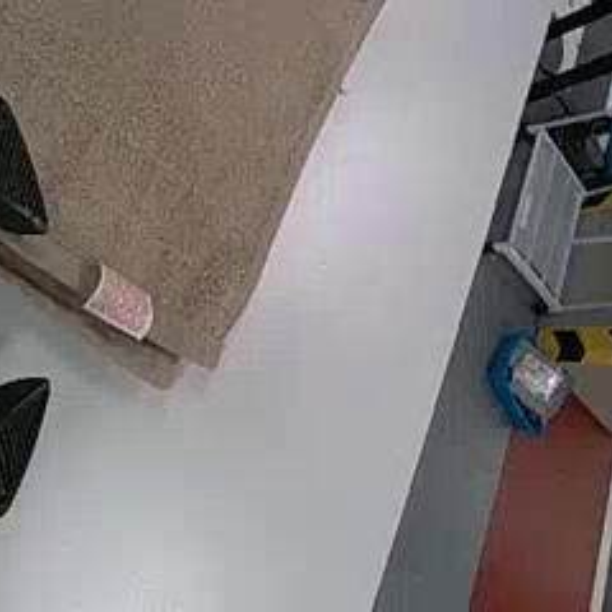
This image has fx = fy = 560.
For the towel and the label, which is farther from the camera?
the towel
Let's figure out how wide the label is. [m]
0.019 m
